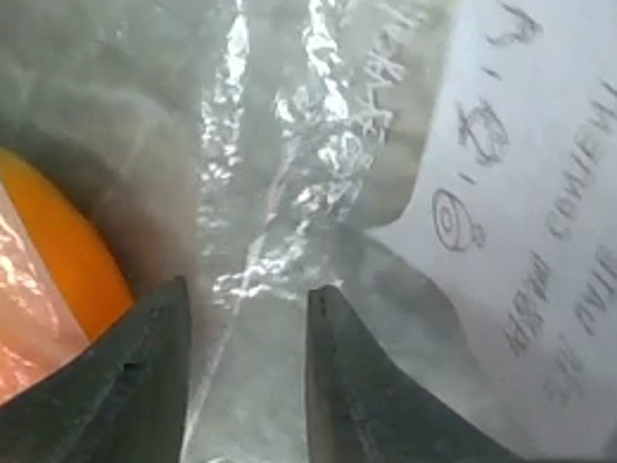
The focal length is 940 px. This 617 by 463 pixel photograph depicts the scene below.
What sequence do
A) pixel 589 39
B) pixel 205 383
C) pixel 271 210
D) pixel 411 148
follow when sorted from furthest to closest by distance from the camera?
1. pixel 205 383
2. pixel 271 210
3. pixel 411 148
4. pixel 589 39

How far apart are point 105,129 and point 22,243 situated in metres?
0.032

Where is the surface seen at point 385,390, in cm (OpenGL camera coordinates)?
(0.8, -1.7, -9.9)

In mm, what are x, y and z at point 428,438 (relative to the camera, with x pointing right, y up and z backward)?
(11, -19, -86)

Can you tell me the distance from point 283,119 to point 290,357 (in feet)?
0.160

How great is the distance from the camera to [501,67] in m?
0.139

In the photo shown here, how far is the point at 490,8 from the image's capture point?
0.137 meters

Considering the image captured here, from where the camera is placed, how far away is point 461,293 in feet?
0.515

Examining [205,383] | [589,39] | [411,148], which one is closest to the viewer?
[589,39]

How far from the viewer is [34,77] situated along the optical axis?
0.200 metres

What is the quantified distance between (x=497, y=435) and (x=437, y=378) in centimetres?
1.4

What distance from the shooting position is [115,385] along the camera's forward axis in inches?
3.94

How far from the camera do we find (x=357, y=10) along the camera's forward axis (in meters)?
0.149

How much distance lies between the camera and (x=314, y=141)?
16.3 centimetres

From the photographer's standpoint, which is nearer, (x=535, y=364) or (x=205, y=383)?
(x=535, y=364)

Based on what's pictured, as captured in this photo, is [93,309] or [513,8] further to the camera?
[93,309]

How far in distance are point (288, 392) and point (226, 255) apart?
0.030 meters

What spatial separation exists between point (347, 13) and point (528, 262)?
0.049 metres

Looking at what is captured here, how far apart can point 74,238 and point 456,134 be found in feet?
0.261

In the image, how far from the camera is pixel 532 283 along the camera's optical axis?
14.9 cm

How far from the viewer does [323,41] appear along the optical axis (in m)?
0.155

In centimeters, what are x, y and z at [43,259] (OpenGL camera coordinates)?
(-5.1, -0.5, -17.7)

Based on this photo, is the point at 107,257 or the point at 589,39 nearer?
the point at 589,39
